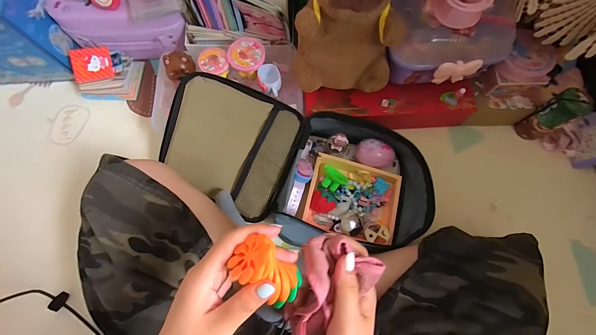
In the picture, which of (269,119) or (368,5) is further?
(269,119)

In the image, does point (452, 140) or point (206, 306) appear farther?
point (452, 140)

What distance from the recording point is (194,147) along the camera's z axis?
50.2 centimetres

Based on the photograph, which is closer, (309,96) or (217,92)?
(217,92)

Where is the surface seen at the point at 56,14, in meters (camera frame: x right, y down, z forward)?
(-0.454, -0.288, 0.513)

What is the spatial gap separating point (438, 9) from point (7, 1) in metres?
0.682

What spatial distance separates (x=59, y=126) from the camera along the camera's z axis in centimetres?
57.1

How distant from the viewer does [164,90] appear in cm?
53.5

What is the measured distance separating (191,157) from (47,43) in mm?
345

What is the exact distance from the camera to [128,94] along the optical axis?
1.899 ft

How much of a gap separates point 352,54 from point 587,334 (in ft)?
2.134

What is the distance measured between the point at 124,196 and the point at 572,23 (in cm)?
69.9

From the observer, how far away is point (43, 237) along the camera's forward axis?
1.721 ft

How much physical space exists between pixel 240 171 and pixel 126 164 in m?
0.195

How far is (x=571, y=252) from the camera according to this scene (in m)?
0.516

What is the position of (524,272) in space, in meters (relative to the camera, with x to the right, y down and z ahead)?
(0.305, 0.142, 0.368)

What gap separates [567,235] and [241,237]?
63.9 centimetres

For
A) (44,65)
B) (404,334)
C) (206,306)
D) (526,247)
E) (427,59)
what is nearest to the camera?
(206,306)

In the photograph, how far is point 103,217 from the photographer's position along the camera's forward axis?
1.053ft

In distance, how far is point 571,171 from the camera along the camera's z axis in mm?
550

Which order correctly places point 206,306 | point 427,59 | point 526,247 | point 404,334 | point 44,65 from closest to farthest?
point 206,306 → point 404,334 → point 526,247 → point 427,59 → point 44,65

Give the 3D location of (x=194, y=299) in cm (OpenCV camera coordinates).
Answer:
(-7.9, 10.1, 20.7)

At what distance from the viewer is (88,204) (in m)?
0.332
